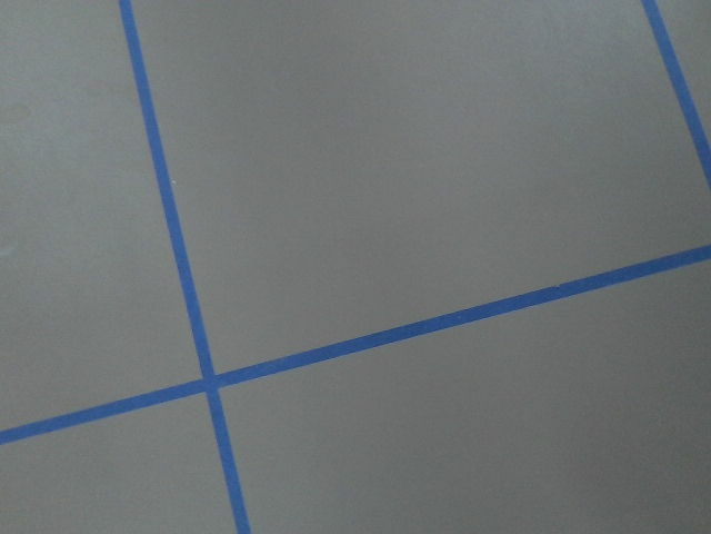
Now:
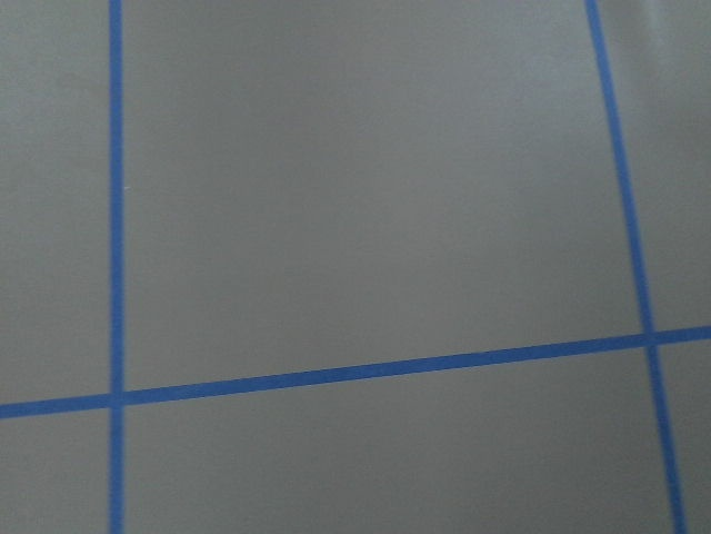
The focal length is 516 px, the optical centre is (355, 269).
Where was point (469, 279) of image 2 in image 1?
[533, 215]
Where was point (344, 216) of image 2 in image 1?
[396, 172]
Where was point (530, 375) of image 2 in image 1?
[610, 301]
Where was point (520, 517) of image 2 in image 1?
[621, 443]
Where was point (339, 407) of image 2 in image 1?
[422, 360]
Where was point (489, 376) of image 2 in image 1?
[568, 308]
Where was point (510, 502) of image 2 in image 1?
[608, 429]
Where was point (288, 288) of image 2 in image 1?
[353, 253]
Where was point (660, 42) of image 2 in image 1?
out of view
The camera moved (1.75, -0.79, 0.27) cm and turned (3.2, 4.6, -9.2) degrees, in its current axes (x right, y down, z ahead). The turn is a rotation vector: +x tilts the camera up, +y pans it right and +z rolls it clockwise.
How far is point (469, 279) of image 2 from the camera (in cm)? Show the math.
Same point in image 1: (533, 215)
Lens distortion: small
With the camera's turn undone = (533, 215) rotated by (-3.2, -4.6, 9.2) degrees = (491, 270)
Disparity in x = 491 - 469 = 22 px
Pixels from centre = 491 - 355 = 136 px
Depth = (focal length * move right - pixels from centre * move ahead) / disparity = (516 * 1.75 - 136 * 0.27) / 22 = (903 - 36.72) / 22 = 866.28 / 22 = 39.4 cm
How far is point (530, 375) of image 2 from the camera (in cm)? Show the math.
Same point in image 1: (610, 301)
Lens distortion: small
With the camera's turn undone = (610, 301) rotated by (-3.2, -4.6, 9.2) degrees = (552, 364)
Disparity in x = 552 - 530 = 22 px
Pixels from centre = 552 - 355 = 197 px
Depth = (focal length * move right - pixels from centre * move ahead) / disparity = (516 * 1.75 - 197 * 0.27) / 22 = (903 - 53.19) / 22 = 849.81 / 22 = 38.6 cm
